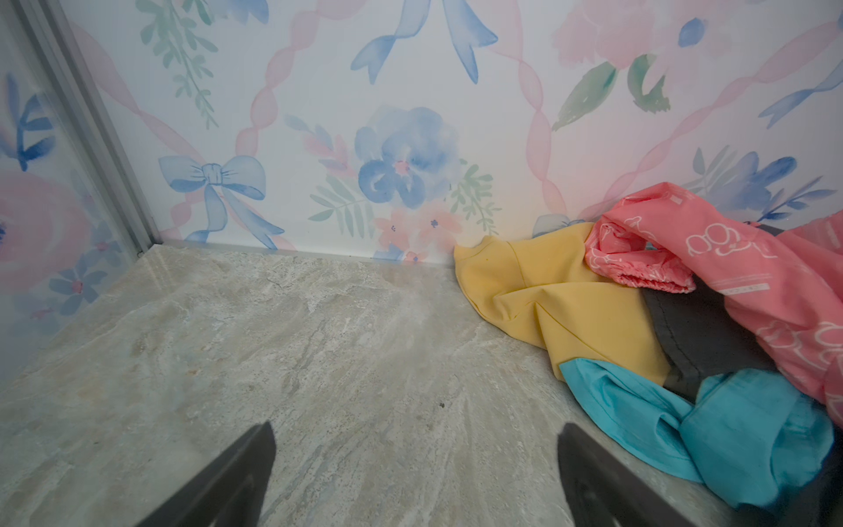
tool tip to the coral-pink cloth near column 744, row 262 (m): 0.37
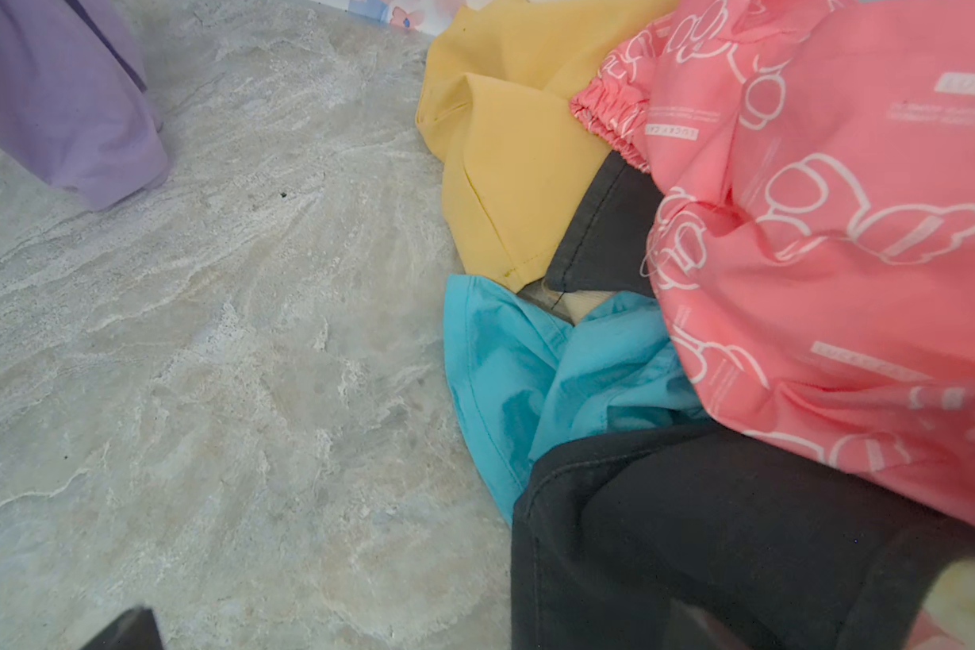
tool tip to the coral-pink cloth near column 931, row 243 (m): 0.21
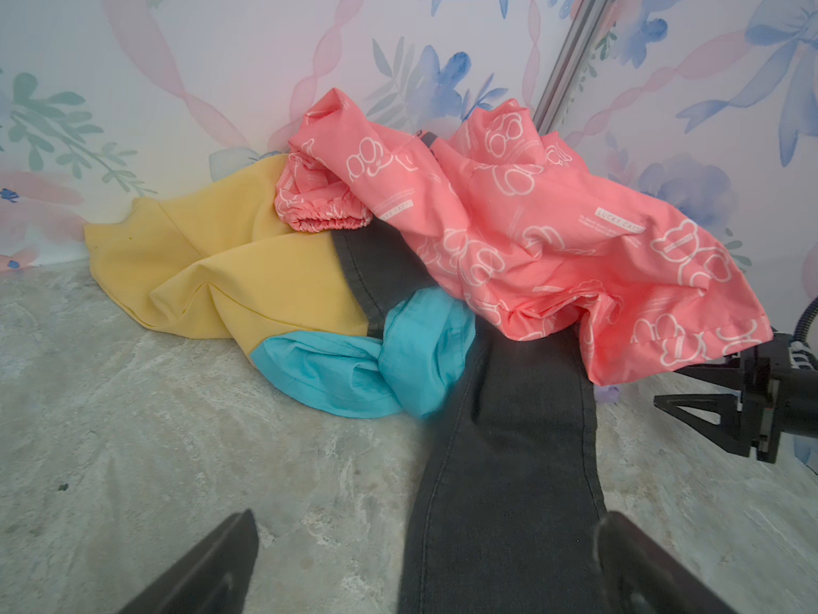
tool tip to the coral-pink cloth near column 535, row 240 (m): 0.25
